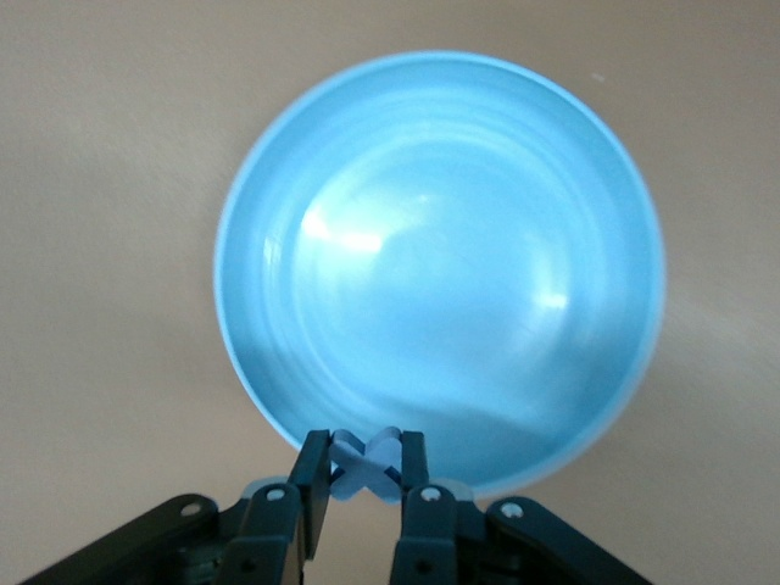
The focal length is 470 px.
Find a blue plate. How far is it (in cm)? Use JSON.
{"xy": [440, 268], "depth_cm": 23.1}
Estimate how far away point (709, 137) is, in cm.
22.9
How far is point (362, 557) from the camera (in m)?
0.24
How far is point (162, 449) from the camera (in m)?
0.24
